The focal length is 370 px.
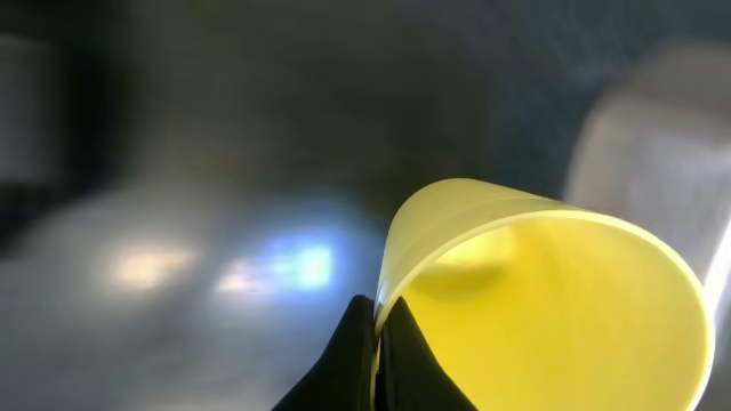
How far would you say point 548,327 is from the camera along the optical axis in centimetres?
12.9

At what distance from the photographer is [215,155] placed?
0.582 ft

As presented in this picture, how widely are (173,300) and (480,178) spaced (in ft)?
0.576

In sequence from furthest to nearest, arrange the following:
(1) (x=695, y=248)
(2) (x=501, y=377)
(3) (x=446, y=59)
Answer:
(1) (x=695, y=248) > (3) (x=446, y=59) > (2) (x=501, y=377)

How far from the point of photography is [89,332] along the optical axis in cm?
17.8

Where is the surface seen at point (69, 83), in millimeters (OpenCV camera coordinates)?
(-123, -52, 157)

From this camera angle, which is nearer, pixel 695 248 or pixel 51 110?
pixel 51 110

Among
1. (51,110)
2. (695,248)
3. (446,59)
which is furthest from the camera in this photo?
(695,248)

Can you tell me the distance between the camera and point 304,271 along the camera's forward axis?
195mm

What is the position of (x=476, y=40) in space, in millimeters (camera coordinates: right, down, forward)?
(63, -87, 193)

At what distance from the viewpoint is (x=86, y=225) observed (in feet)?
0.565

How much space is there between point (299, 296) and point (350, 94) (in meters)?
0.108

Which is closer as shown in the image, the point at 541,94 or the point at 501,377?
the point at 501,377

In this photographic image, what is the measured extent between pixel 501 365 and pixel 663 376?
0.046 metres

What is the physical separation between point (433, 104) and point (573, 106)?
0.089 metres

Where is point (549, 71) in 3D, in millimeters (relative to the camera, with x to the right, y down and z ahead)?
(108, -76, 206)

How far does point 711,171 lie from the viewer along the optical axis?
0.247 meters

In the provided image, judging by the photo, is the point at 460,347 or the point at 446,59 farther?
the point at 446,59

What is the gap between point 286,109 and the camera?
6.95 inches

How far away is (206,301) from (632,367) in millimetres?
176

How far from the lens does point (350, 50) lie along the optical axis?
7.05 inches

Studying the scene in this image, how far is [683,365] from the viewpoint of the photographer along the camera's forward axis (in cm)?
9.0

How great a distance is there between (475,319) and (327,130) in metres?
0.109
